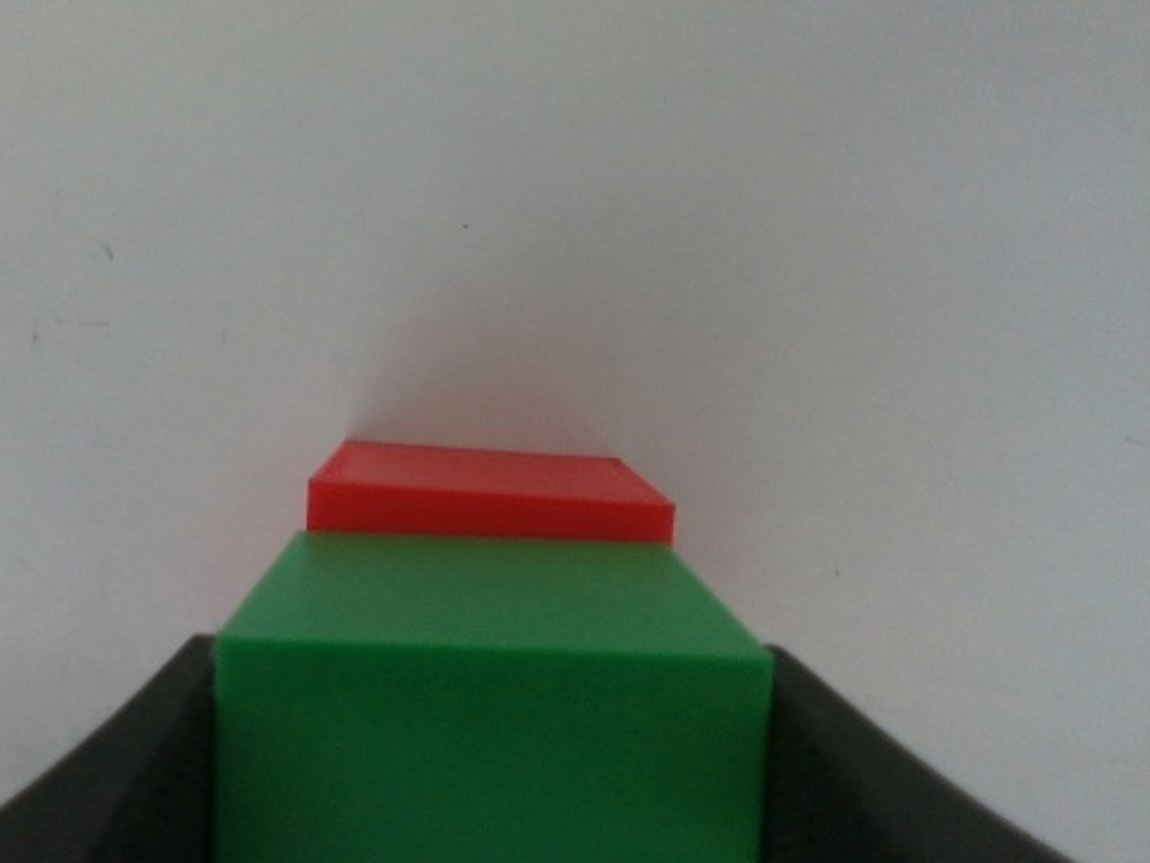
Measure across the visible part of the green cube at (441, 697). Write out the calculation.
Real size ~ 5.2 cm
Edges: (216, 697), (767, 697)
Size in pixels = 767 - 216 = 551 px
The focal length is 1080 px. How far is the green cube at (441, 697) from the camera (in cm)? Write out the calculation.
Distance from the camera = focal length * real size / size in pixels = 1080 * 5.2 / 551 = 10.2 cm
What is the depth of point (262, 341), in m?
0.19
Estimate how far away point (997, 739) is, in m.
0.20
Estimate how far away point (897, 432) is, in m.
0.19
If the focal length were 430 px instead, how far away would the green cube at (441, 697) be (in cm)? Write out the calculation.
Distance from the camera = focal length * real size / size in pixels = 430 * 5.2 / 551 = 4.1 cm
